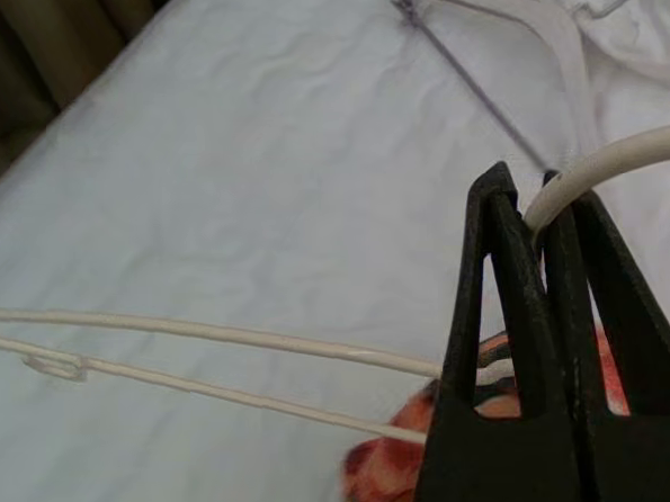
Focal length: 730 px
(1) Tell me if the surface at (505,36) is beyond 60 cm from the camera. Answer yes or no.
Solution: Yes.
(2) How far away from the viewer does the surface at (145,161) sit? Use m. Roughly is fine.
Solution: 0.89 m.
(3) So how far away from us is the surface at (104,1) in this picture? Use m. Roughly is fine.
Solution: 1.57 m.
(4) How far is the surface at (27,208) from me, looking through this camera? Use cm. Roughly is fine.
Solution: 89 cm.
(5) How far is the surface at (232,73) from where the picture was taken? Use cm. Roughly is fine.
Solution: 93 cm.
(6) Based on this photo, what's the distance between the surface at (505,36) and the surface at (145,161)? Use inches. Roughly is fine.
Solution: 18 in.
